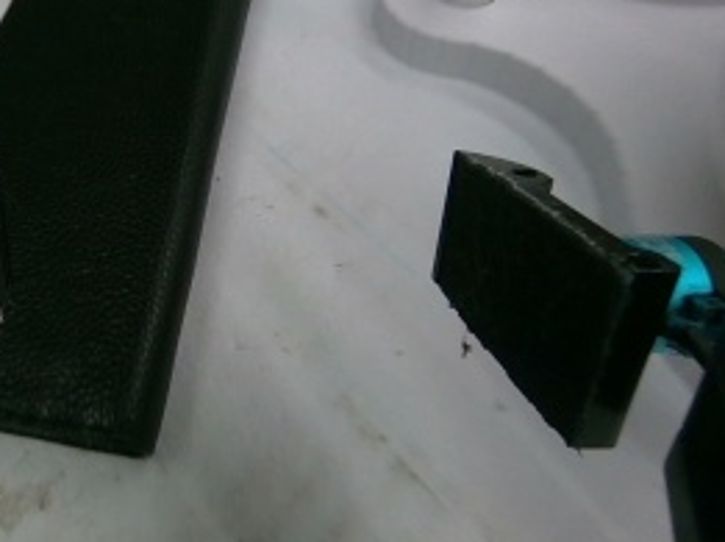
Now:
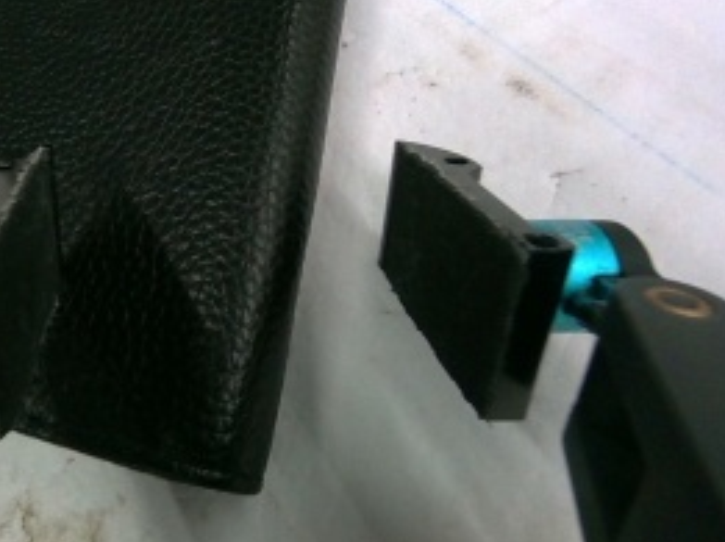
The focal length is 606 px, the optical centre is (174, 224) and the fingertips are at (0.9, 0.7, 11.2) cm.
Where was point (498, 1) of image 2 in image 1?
[310, 157]
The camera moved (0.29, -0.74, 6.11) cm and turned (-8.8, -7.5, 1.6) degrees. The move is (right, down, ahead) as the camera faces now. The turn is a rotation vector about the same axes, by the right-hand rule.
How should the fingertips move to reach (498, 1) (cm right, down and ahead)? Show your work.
Match in image 1: (310, 157)
Lens distortion: small
With the camera's turn undone = (310, 157) rotated by (8.8, 7.5, -1.6) degrees = (399, 50)
Parallax in x = 399 − 498 = -99 px
Pixels from centre = 399 − 174 = 225 px
Depth = (focal length × move right − pixels from centre × move ahead) ÷ parallax = (606 × 0.29 − 225 × 6.11) ÷ (-99) = (175.74 − 1374.75) ÷ (-99) = -1199.01 ÷ (-99) = 12.1 cm
Right of the camera = (x − centre x) × depth ÷ focal length = (498 − 174) × 12.1 ÷ 606 = 6.5 cm
Down from the camera = (y − centre y) × depth ÷ focal length = (1 − 224) × 12.1 ÷ 606 = -4.5 cm
From the fingertips = (right, down, depth) − fingertips = (6.5, -4.5, 12.1) − (0.9, 0.7, 11.2) = (5.6, -5.2, 0.9) cm
Between the fingers? no
